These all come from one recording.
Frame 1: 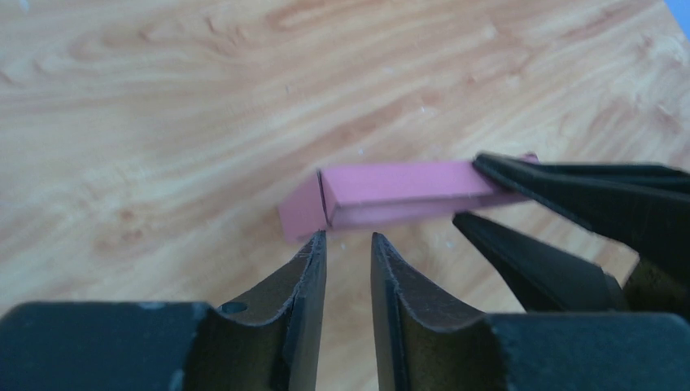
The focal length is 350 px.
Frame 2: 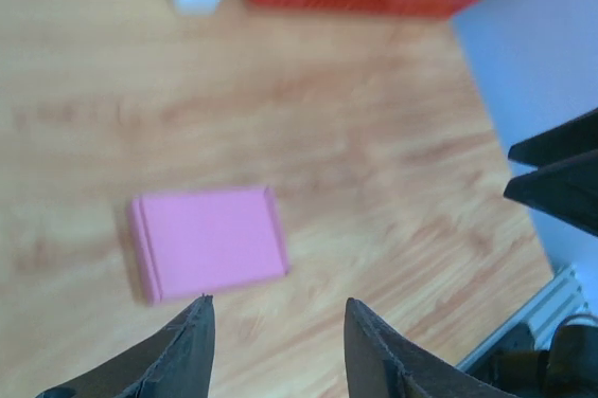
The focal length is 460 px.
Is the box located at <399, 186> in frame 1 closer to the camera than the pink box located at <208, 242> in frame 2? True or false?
True
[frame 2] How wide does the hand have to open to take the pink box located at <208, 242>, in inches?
About 3.3 in
